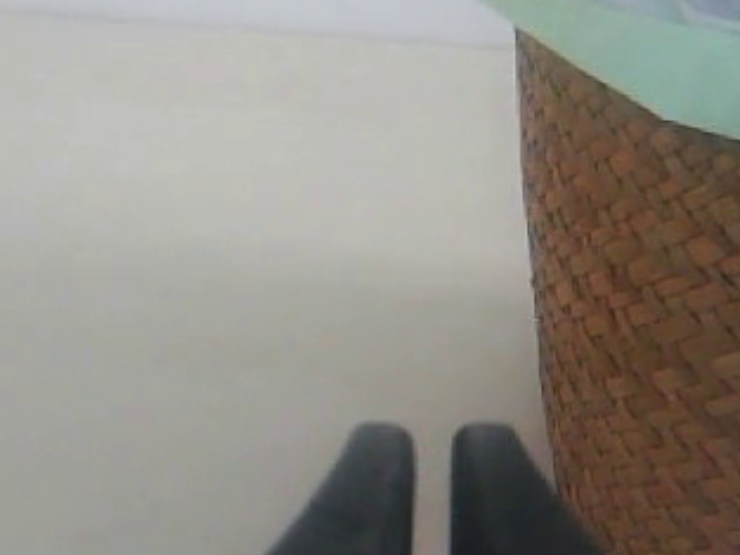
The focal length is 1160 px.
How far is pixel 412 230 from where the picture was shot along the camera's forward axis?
0.506 meters

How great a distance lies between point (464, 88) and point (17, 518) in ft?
1.119

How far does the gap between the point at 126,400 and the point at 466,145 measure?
23.0cm

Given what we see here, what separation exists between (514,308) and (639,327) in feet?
0.625

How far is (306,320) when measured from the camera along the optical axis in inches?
17.78

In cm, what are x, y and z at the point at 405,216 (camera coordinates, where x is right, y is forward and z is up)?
(1.6, 51.7, 2.7)

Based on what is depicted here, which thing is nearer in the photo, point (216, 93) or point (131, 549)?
point (131, 549)

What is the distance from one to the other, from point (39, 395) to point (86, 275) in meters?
0.073

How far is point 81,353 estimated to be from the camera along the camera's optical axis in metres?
0.436

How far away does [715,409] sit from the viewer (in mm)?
263

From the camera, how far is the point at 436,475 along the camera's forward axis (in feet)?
1.246

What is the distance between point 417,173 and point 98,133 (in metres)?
0.157

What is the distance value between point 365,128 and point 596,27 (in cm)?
36.8

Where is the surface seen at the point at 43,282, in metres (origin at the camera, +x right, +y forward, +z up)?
(-0.128, 0.472, -0.002)

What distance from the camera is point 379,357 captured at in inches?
17.05

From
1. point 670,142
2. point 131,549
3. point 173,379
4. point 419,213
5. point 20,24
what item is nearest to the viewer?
point 670,142

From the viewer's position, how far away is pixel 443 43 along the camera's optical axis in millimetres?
655

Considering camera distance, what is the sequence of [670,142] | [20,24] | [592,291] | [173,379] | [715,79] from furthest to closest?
1. [20,24]
2. [173,379]
3. [592,291]
4. [670,142]
5. [715,79]

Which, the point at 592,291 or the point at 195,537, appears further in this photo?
the point at 195,537

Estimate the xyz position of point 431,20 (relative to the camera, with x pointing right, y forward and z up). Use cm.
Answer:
(3.5, 64.9, 14.5)

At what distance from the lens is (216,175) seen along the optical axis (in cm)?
54.3

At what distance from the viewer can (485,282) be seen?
47.4 cm

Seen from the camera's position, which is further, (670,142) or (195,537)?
(195,537)
